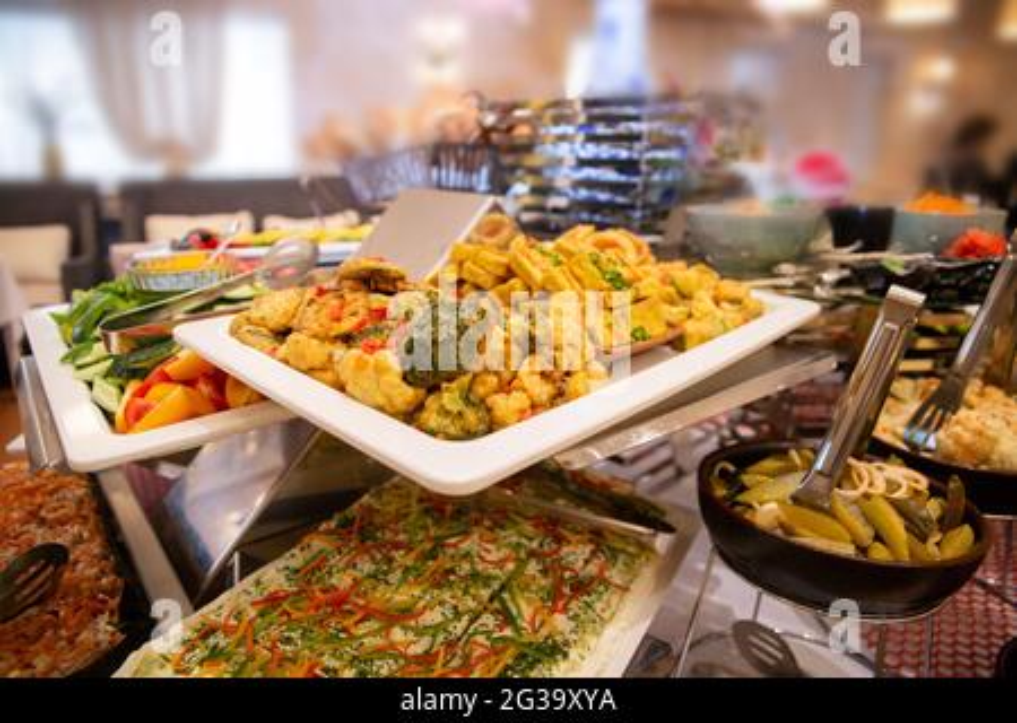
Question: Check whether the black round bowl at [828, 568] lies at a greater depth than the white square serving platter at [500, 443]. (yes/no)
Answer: Yes

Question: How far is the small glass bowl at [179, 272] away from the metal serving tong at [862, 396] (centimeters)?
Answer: 67.6 cm

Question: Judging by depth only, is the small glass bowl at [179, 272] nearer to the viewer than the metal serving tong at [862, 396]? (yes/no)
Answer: No

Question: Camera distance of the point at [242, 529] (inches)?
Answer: 32.2 in

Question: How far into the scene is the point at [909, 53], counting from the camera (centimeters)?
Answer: 64.3 cm

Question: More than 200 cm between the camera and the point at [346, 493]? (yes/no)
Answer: No

